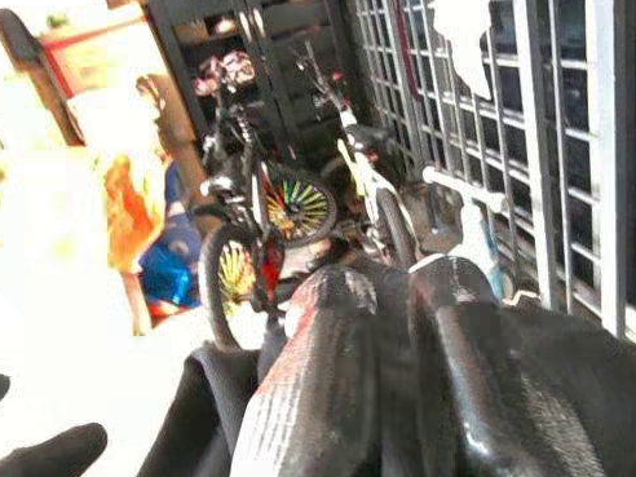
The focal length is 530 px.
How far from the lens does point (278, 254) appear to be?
1.300 meters

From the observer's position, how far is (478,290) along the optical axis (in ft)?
0.269

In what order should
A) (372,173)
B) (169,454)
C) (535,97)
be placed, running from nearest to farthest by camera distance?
(169,454) < (535,97) < (372,173)

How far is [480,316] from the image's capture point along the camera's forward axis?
7.2cm

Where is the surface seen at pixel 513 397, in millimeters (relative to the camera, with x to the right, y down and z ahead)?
(23, 18, 59)

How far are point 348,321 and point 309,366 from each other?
0.011m

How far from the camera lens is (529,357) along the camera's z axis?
0.215 feet

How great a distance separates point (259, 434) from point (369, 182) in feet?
3.901

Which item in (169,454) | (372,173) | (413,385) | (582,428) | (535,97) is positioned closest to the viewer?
(582,428)

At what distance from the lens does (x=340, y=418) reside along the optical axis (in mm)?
58

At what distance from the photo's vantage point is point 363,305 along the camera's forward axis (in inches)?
3.04

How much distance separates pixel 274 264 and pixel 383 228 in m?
0.289

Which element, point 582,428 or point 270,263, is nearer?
point 582,428

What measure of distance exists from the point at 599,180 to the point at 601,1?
0.862 ft

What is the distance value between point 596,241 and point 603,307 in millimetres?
113

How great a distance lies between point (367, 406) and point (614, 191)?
2.757 feet

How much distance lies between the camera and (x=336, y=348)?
0.066 metres

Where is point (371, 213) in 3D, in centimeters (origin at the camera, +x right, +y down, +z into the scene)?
(12.5, -5.7, 120.5)

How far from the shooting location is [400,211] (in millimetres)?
1113

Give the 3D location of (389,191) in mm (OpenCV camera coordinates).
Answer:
(159, -103, 1148)

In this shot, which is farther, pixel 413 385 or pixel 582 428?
pixel 413 385

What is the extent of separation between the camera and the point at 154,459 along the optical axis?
0.132 metres
